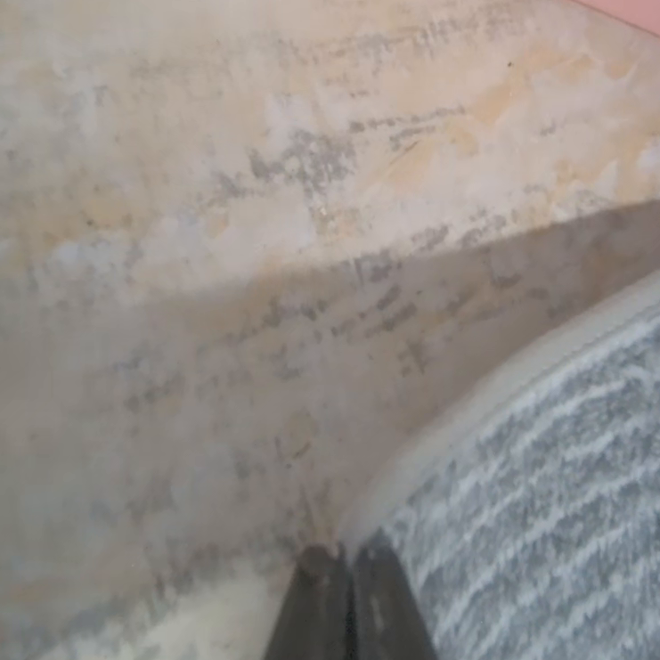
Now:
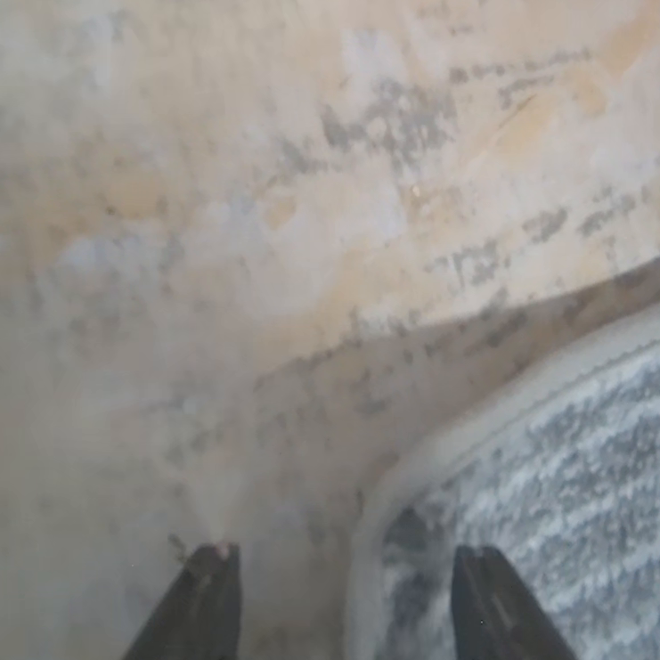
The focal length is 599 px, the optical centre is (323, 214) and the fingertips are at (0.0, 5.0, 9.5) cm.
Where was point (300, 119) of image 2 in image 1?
[233, 159]
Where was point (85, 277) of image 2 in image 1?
[70, 270]
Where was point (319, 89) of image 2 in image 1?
[247, 137]
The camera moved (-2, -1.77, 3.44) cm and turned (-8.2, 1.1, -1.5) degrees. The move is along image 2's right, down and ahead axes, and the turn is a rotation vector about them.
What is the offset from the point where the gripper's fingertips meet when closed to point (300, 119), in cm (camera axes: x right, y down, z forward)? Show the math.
In image 1: (233, 159)
Lens distortion: small
With the camera's turn undone = (233, 159) rotated by (8.2, -1.1, 1.5) degrees = (222, 68)
Parallax in x = 222 - 300 = -78 px
Pixels from centre = 222 - 323 = -101 px
Depth = (focal length × move right - pixels from centre × move ahead) / parallax = (599 × (-2) - (-101) × 3.44) / (-78) = (-1198 - (-347.44)) / (-78) = -850.56 / (-78) = 10.9 cm
Right of the camera = (x - centre x) × depth / focal length = (300 - 323) × 10.9 / 599 = -0.4 cm
Down from the camera = (y - centre y) × depth / focal length = (119 - 214) × 10.9 / 599 = -1.7 cm
From the fingertips = (right, down, depth) - fingertips = (-0.4, -1.7, 10.9) - (0.0, 5.0, 9.5) = (-0.4, -6.7, 1.4) cm
Is that point where the fingertips would close? no
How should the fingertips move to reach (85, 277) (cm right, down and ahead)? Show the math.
In image 1: (70, 270)
Lens distortion: small
With the camera's turn undone = (70, 270) rotated by (8.2, -1.1, 1.5) degrees = (57, 177)
Parallax in y = 177 - 277 = -100 px
Pixels from centre = 177 - 214 = -37 px
Depth = (focal length × move down - pixels from centre × move ahead) / parallax = (599 × (-1.77) - (-37) × 3.44) / (-100) = (-1060.23 - (-127.28)) / (-100) = -932.95 / (-100) = 9.3 cm
Right of the camera = (x - centre x) × depth / focal length = (85 - 323) × 9.3 / 599 = -3.7 cm
Down from the camera = (y - centre y) × depth / focal length = (277 - 214) × 9.3 / 599 = 1.0 cm
From the fingertips = (right, down, depth) - fingertips = (-3.7, 1.0, 9.3) - (0.0, 5.0, 9.5) = (-3.7, -4.0, -0.2) cm
Is that point where the fingertips would close? no
